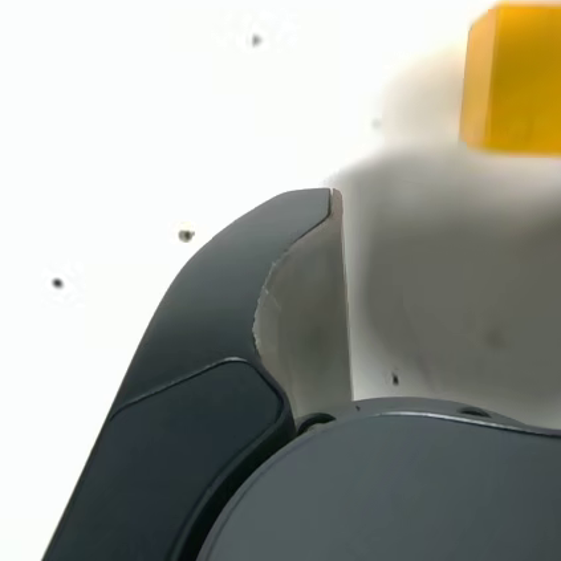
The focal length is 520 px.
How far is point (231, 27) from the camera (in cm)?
17.9
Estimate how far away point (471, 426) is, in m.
0.061
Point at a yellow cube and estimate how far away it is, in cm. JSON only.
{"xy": [549, 76], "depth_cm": 14.5}
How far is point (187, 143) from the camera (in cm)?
19.0
